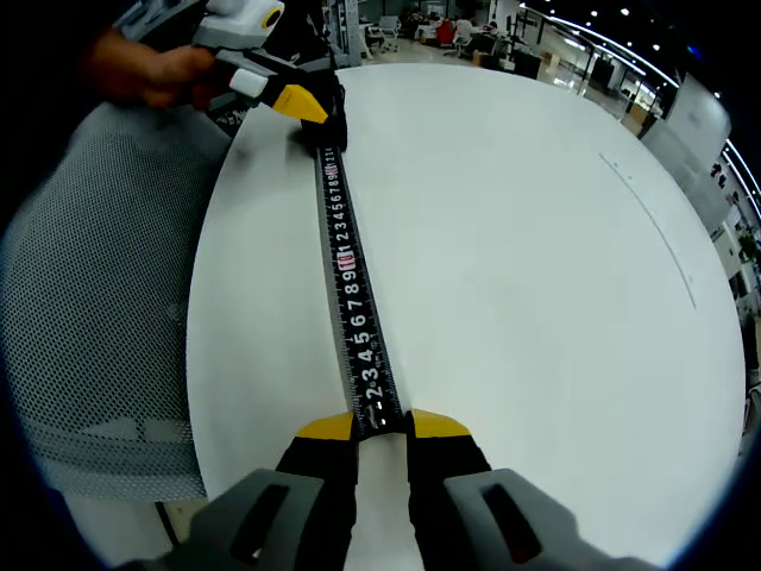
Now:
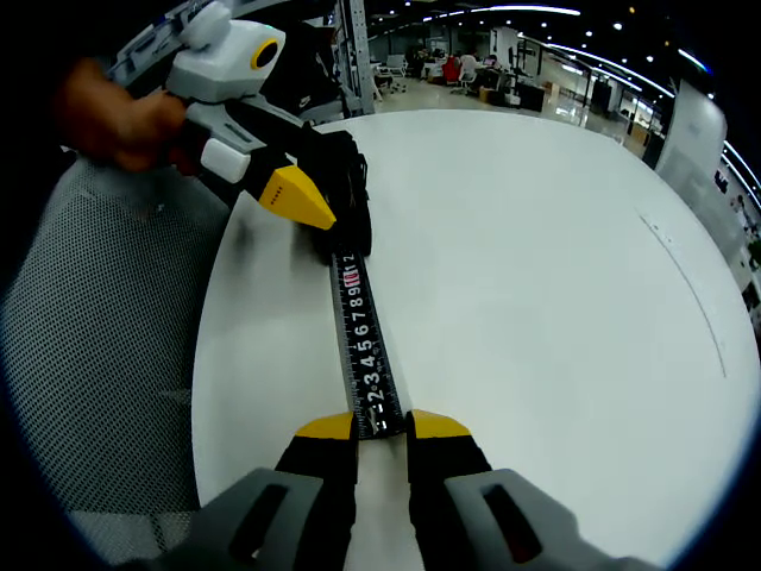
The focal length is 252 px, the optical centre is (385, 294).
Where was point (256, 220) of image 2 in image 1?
[252, 144]
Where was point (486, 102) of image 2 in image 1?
[480, 66]
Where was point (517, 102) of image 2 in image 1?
[512, 68]
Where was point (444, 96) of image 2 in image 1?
[437, 58]
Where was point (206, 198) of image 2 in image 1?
[212, 131]
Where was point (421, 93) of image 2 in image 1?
[413, 54]
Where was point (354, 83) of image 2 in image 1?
[344, 42]
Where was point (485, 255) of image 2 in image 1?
[434, 156]
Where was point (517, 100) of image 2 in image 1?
[512, 66]
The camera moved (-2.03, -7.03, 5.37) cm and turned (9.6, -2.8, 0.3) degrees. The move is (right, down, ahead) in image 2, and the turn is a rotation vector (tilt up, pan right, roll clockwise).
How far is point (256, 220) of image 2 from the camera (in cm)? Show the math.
In image 1: (252, 144)
Lens distortion: too large to triangulate
Depth ≈ 24.7 cm
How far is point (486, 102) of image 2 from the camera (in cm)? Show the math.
In image 1: (480, 66)
Lens distortion: too large to triangulate
Depth ≈ 311.4 cm
